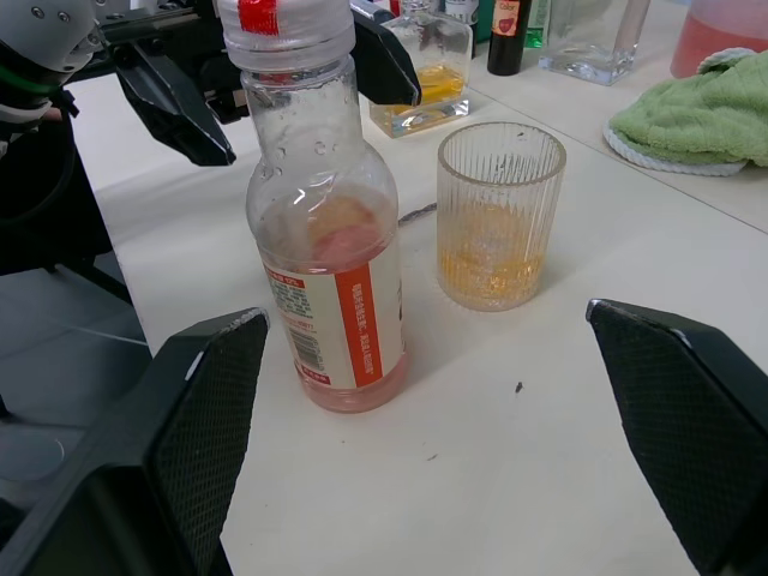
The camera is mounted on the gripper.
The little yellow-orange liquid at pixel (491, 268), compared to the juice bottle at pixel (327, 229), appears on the right side in the image.
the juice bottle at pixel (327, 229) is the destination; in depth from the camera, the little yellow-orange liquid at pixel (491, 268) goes closer
